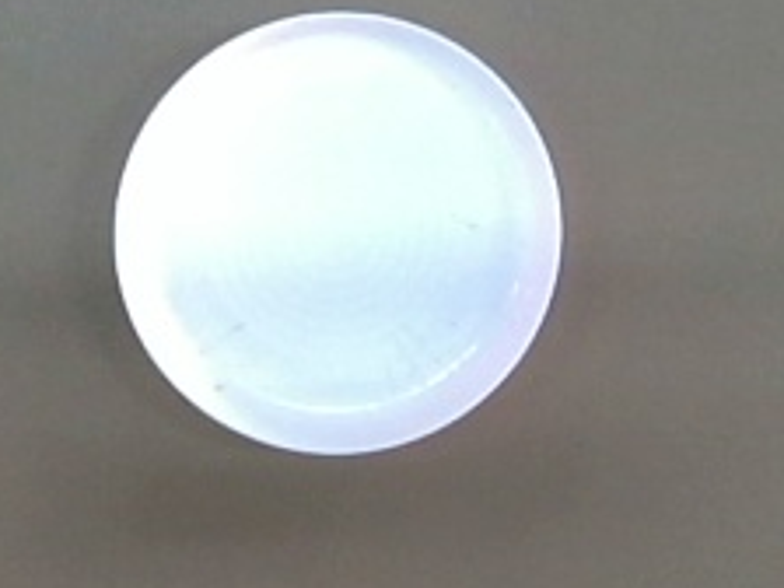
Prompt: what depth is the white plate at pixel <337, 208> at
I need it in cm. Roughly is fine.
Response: 57

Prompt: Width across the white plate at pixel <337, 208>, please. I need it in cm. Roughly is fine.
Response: 18

